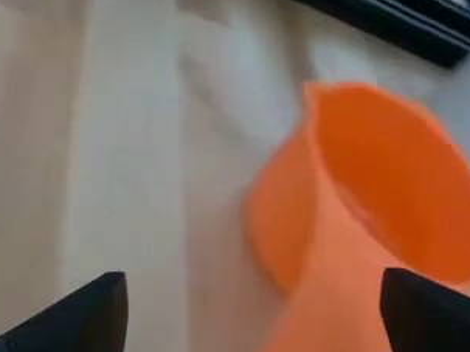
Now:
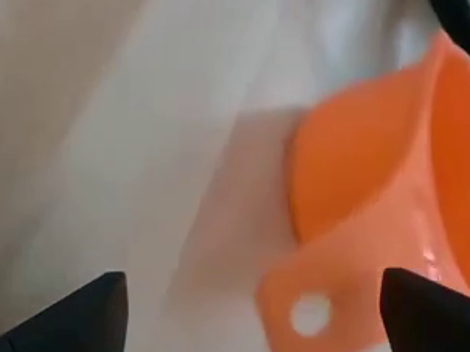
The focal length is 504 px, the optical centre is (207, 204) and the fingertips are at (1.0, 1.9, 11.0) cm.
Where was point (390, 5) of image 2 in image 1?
[288, 41]
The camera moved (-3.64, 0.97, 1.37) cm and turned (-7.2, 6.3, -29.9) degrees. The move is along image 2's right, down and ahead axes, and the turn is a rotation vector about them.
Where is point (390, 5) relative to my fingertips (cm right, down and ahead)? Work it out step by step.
Same point in image 1: (288, 41)
Lens distortion: small
Without the rotation = (288, 41) rotated by (7.2, -6.3, 29.9) degrees = (325, 25)
Disparity in x = 325 - 390 = -65 px
Pixels from centre = 325 - 207 = 118 px
Depth = (focal length · move right - pixels from centre · move ahead) / disparity = (504 · (-3.64) - 118 · 1.37) / (-65) = (-1834.56 - 161.66) / (-65) = -1996.22 / (-65) = 30.7 cm
Right of the camera = (x - centre x) · depth / focal length = (390 - 207) · 30.7 / 504 = 11.1 cm
Down from the camera = (y - centre y) · depth / focal length = (5 - 204) · 30.7 / 504 = -12.1 cm
Offset = (right, down, depth) - fingertips = (11.1, -12.1, 30.7) - (1.0, 1.9, 11.0) = (10.1, -14.0, 19.7) cm
Between the fingers? no
